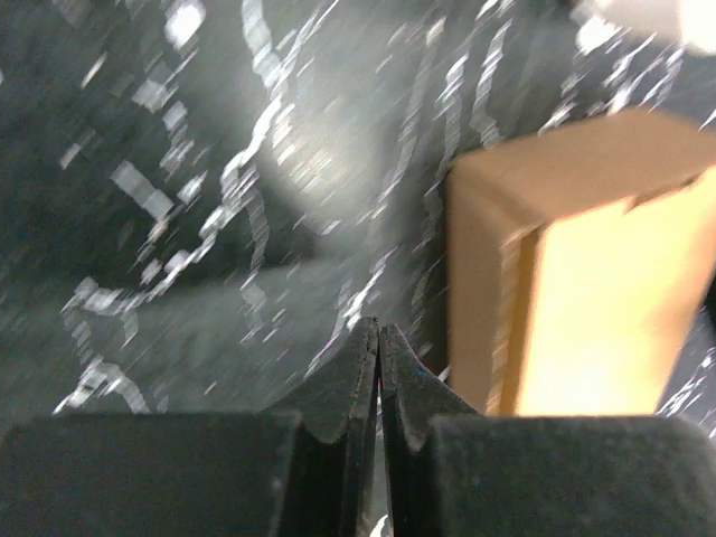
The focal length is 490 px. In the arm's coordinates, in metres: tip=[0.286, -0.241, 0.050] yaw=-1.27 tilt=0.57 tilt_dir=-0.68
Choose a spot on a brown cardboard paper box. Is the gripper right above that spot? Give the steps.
Brown cardboard paper box: at (596, 204)
Going straight down, the gripper lands at: (333, 276)
Offset right in the image ≈ 0.063 m
Offset up in the image ≈ 0.036 m
Image right, in the arm's axes = (cos(yaw), sin(yaw)) = (cos(-1.27), sin(-1.27)) = (0.296, -0.955)
Image up, in the arm's axes = (-sin(yaw), cos(yaw)) = (0.955, 0.296)
Move = offset right × image right + offset up × image up = 0.063 × (0.296, -0.955) + 0.036 × (0.955, 0.296) = (0.053, -0.050) m
New position = tip + move = (0.286, -0.241) + (0.053, -0.050) = (0.339, -0.291) m
Distance to move = √(0.053² + (-0.050)²) = 0.073 m
Lined up (within 0.02 m)? 0.073 ≥ 0.02, so no
